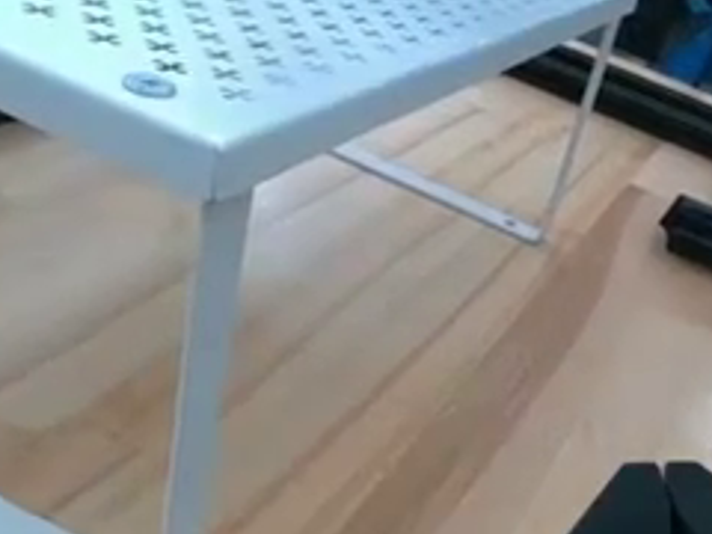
- What is the distance between the camera and the spot at 134,393?
- About 349mm
- Find the difference in distance from the camera, the spot at 312,271 versus the spot at 698,479.
- About 351mm
- How much is the distance from the spot at 167,4 to the spot at 90,464?
- About 141mm
- Let me know the depth of the spot at 167,4.
- About 257mm
- Tell me whether the spot at 90,464 is closer to the camera than the spot at 253,283. Return a boolean.
- True
- Is distance camera to the spot at 568,126 smaller than 390mm? Return a boolean.
- False
- What's the spatial distance between the spot at 253,283 and the spot at 134,393?
- About 92mm
